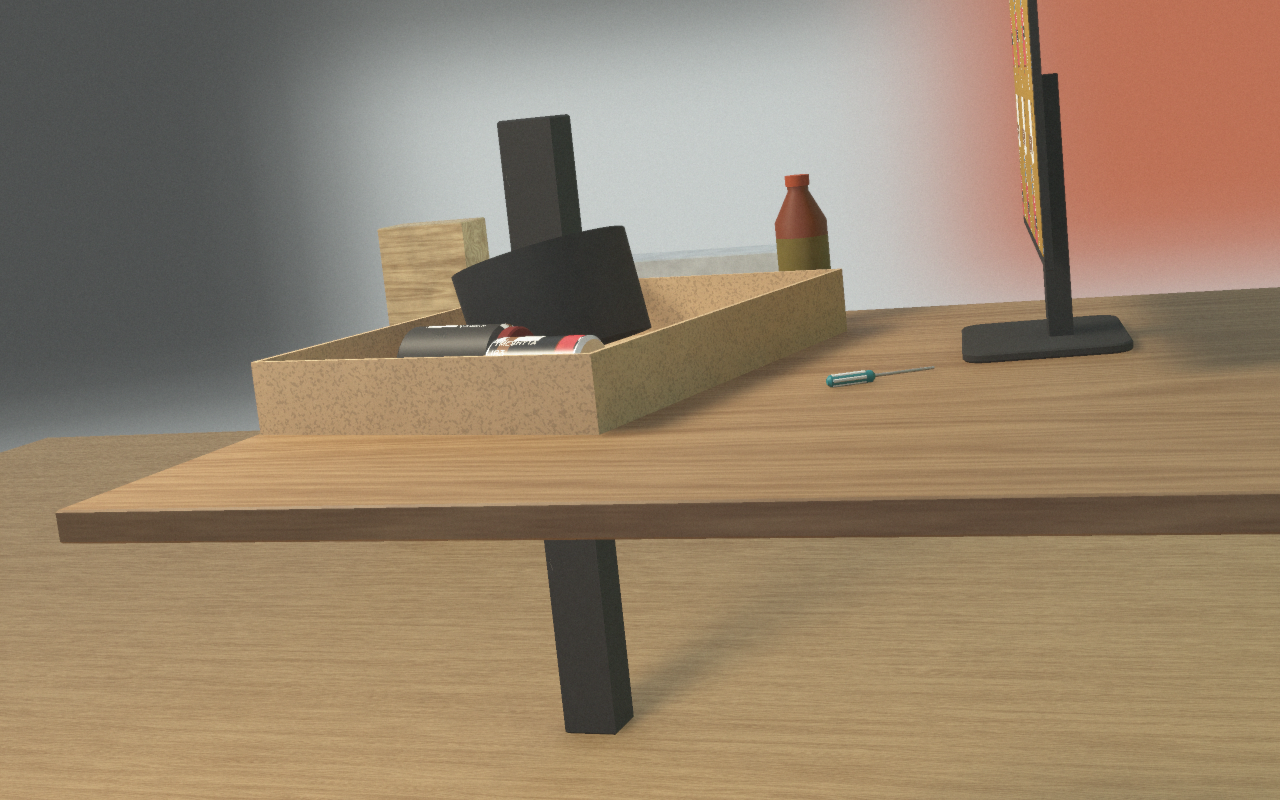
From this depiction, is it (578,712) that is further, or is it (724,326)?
(578,712)

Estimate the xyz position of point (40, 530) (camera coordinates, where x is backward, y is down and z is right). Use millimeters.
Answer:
(-6016, 435, -1996)

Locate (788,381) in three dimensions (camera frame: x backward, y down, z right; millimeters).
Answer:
(-1837, -19, 151)

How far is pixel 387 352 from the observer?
202.1cm

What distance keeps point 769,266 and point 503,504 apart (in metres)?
3.614

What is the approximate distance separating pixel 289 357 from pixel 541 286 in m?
0.272

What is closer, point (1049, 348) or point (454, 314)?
point (1049, 348)

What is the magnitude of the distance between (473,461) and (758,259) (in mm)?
3443

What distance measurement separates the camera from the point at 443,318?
83.31 inches

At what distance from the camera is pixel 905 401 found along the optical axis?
65.28 inches

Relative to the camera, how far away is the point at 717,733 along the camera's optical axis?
3459 mm

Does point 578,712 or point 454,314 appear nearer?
point 454,314

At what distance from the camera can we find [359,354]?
77.85 inches

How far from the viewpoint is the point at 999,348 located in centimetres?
184.6

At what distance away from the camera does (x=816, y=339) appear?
2.083 m

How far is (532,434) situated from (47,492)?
5.439m

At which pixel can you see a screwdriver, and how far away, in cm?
(864, 376), 177.0 cm

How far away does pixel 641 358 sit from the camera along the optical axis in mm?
1719
